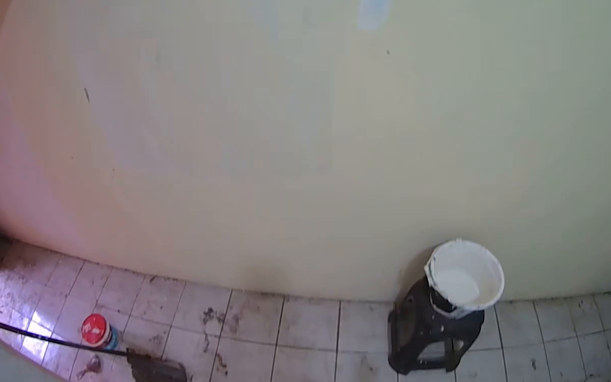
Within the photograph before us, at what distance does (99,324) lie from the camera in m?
1.30

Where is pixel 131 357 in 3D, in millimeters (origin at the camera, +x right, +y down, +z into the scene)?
(-981, 881, 1321)

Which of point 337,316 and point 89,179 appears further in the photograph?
point 337,316

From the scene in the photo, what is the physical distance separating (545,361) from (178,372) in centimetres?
196.6

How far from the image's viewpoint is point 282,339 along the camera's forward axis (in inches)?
57.40

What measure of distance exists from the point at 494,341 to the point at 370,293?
2.537 feet

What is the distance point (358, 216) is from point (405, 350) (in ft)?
2.13

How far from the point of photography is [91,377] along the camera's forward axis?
125.9 centimetres

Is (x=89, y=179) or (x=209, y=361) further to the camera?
(x=209, y=361)

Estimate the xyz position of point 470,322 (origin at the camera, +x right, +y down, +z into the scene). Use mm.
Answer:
(646, 517, 1017)

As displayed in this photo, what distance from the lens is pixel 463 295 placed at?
91.3cm

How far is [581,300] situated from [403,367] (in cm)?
138.0

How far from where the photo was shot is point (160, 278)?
175.3 centimetres

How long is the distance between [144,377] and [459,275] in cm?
158.7

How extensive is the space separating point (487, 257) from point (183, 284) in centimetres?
163.0

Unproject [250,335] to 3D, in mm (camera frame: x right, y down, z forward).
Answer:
(-302, 750, 1488)

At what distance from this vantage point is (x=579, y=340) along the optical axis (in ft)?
3.70

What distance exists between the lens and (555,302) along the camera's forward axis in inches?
55.11

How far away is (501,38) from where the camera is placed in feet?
5.91

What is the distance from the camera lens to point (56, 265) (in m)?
1.96
